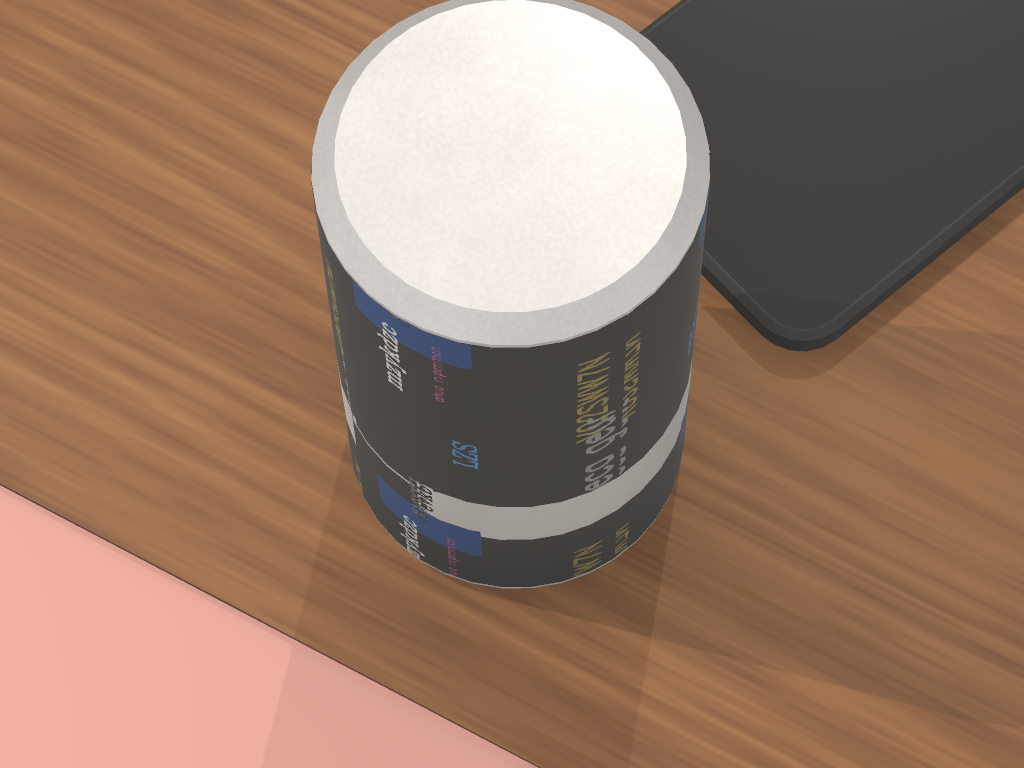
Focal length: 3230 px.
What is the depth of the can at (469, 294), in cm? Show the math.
True size ~ 6.3 cm
Opposite edges: (328, 294), (698, 294)
Size in pixels = 698 - 328 = 370 px
Depth = focal length * true size / size in pixels = 3230 * 6.3 / 370 = 55.0 cm
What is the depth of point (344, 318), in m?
0.550
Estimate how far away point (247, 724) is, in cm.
62.0
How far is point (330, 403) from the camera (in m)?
0.645
